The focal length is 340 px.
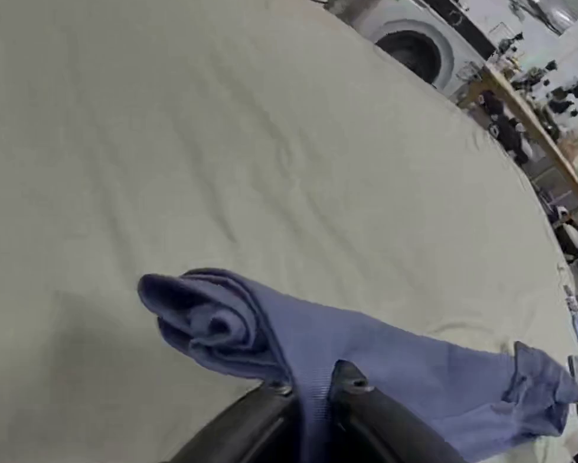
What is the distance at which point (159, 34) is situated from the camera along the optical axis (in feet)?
1.189

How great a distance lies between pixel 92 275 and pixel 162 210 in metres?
0.079

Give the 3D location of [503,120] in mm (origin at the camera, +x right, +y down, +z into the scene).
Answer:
(2918, -1497, 3809)

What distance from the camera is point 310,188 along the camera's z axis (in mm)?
373

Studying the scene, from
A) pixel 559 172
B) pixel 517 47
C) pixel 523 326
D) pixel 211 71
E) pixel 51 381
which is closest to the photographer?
pixel 51 381

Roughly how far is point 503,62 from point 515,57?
32.1 cm

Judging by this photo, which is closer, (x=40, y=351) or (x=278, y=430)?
(x=278, y=430)

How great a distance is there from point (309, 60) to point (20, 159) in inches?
19.69

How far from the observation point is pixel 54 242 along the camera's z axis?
0.650 ft

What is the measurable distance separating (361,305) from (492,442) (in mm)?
256

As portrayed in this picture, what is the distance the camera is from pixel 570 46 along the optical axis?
164.39 inches

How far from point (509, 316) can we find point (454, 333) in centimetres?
21.1

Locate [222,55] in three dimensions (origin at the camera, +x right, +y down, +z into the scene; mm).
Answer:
(-93, -236, 410)

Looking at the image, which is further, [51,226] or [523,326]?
[523,326]

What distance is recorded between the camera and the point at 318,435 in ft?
0.264

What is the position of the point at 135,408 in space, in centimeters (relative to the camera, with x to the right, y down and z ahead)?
(-9.7, 11.1, 18.0)

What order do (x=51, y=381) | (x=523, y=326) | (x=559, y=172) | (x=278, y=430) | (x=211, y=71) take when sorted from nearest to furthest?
(x=278, y=430) → (x=51, y=381) → (x=211, y=71) → (x=523, y=326) → (x=559, y=172)

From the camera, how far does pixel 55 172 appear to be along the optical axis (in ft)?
0.715

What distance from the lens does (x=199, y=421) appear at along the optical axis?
0.196 meters

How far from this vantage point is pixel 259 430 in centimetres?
7.6

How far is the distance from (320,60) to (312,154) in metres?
0.289

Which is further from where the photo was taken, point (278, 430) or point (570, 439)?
point (570, 439)

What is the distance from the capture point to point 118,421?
170 millimetres
